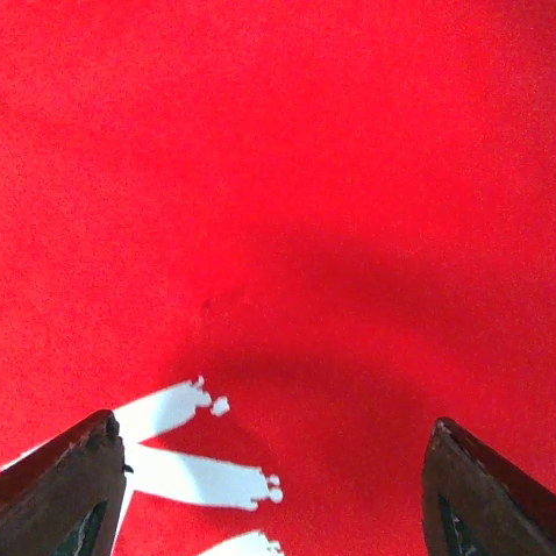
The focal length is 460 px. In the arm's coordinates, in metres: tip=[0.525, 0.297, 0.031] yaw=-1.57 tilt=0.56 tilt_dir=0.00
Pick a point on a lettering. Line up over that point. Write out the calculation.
Lettering: at (187, 471)
Where the gripper would land: (275, 418)
Gap right in the image ≈ -0.021 m
Gap up in the image ≈ -0.013 m
Image right, in the arm's axes = (cos(yaw), sin(yaw)) = (cos(-1.57), sin(-1.57)) = (0.001, -1.000)
Image up, in the arm's axes = (-sin(yaw), cos(yaw)) = (1.000, 0.001)
Move = gap right × image right + gap up × image up = -0.021 × (0.001, -1.000) + (-0.013) × (1.000, 0.001) = (-0.013, 0.021) m
New position = tip + move = (0.525, 0.297) + (-0.013, 0.021) = (0.512, 0.318) m
Distance to move = √((-0.013)² + 0.021²) = 0.025 m
Lined up to begin with (within 0.02 m)? 0.025 ≥ 0.02, so no
